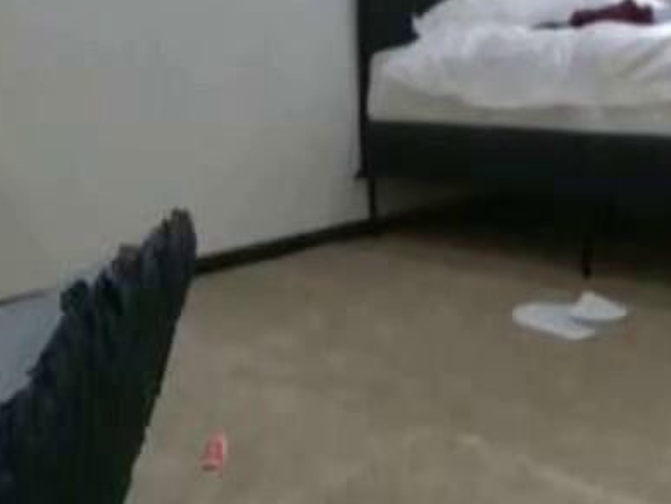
**How far away does the point at (301, 218) sit from the point where this was shot? No need to be exact.**
The point at (301, 218) has a depth from the camera of 3.0 m.

**Of the point at (487, 342) and the point at (551, 218), is the latter farther from the camera?**
Yes

**Please identify which of the point at (518, 168) and the point at (656, 475) is nearest the camera.**
Of the point at (518, 168) and the point at (656, 475), the camera is closer to the point at (656, 475).

**The point at (380, 220) and the point at (28, 145): distance? No need to be exact.**
The point at (380, 220) and the point at (28, 145) are 1.3 m apart.

